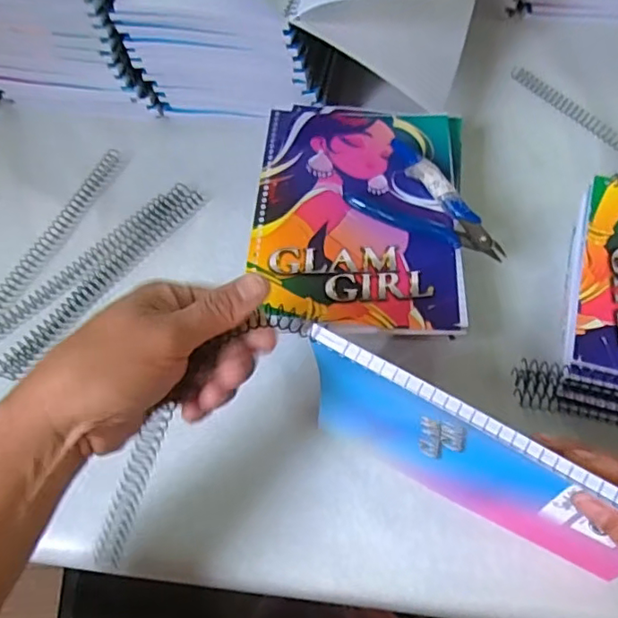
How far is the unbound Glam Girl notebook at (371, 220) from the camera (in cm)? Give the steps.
Opposite edges: (354, 109), (354, 329)
Physical span parallel to the image plane ≈ 16.3 cm
Span in the image = 329 - 109 = 220 px
Focal length ≈ 570 px
Distance from the camera = focal length × physical span / span in the image = 570 × 16.3 / 220 = 42.2 cm
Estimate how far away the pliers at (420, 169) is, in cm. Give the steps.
Opposite edges: (387, 180), (500, 261)
Physical span parallel to the image plane ≈ 10.2 cm
Span in the image = √((500 - 387)² + (261 - 180)²) = 139 px
Distance from the camera = focal length × physical span / span in the image = 570 × 10.2 / 139 = 41.8 cm
